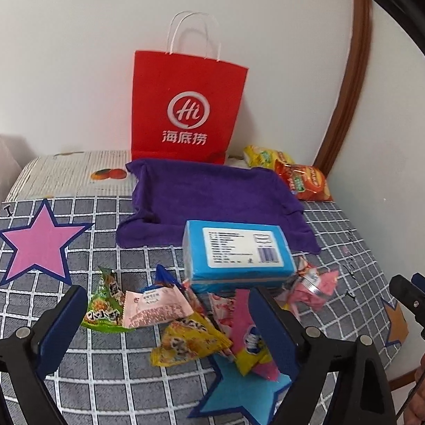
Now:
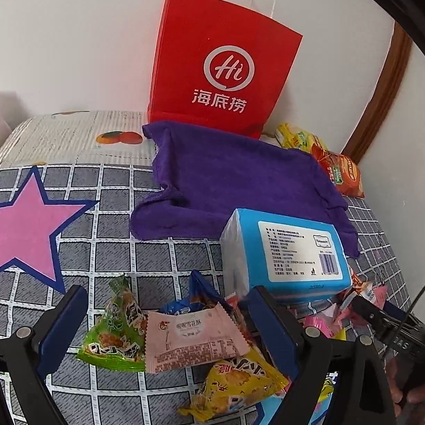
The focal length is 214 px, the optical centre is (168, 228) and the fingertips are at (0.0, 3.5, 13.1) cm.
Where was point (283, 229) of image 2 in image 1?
[224, 231]
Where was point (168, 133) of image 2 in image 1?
[144, 168]
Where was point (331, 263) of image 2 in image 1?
[271, 254]
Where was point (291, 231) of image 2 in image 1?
[232, 233]
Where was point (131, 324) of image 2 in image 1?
[113, 296]
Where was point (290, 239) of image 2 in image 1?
[230, 238]
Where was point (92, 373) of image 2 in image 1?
[88, 338]
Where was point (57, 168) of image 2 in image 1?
[63, 200]
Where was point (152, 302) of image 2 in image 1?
[131, 288]
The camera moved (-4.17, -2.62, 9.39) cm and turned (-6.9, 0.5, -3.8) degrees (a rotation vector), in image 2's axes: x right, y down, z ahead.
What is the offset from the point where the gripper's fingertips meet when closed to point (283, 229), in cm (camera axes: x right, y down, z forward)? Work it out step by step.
Match in image 1: (224, 231)
Lens distortion: too large to triangulate
Depth by eye ≈ 19.8 cm
Right of the camera ≈ 11.8 cm
Down from the camera ≈ 0.0 cm
Offset = (right, down, depth) - fingertips = (11.8, 0.0, 19.8) - (0.0, 3.5, 13.1) = (11.8, -3.5, 6.7) cm
Would the fingertips close on that exact spot? no
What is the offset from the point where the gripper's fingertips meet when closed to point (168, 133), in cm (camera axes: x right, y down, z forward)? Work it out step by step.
Match in image 1: (144, 168)
Lens distortion: small
Corrected for the turn = (144, 168) rotated by (6.9, -0.5, 3.8) degrees = (146, 137)
Shift in x = 146 - 168 = -22 px
Pixels from centre = 146 - 168 = -22 px
Depth = (focal length × move right - pixels from centre × move ahead) / shift = (214 × (-4.17) - (-22) × 9.39) / (-22) = (-892.38 - (-206.58)) / (-22) = -685.8 / (-22) = 31.2 cm
Right of the camera ≈ 0.0 cm
Down from the camera ≈ -14.9 cm
Offset = (right, down, depth) - fingertips = (0.0, -14.9, 31.2) - (0.0, 3.5, 13.1) = (0.0, -18.4, 18.1) cm
Would the fingertips close on that exact spot? no
